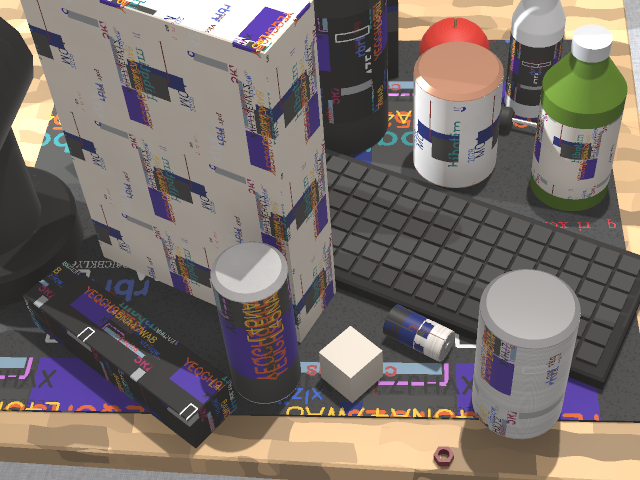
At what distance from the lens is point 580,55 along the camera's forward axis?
83.1cm

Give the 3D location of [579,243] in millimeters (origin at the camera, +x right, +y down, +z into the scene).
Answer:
(212, 3, 886)

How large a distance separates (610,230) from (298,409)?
0.310 metres

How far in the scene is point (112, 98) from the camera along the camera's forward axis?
75.2cm

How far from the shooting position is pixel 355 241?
0.902m

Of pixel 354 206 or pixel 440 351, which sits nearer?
pixel 440 351

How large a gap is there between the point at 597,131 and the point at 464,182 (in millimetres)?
132

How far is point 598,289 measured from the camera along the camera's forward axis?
855 mm

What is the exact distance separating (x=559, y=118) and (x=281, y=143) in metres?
0.272

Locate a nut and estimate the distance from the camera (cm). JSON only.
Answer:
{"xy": [443, 451], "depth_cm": 78.7}

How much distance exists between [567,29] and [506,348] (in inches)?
19.47

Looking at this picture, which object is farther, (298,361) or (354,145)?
(354,145)

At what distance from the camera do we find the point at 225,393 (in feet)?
2.613

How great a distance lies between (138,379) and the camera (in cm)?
79.7

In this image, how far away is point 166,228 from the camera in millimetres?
840

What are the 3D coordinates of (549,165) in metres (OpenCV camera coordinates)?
(0.191, -0.062, 0.905)

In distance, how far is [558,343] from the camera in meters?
0.702

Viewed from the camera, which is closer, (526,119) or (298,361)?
(298,361)
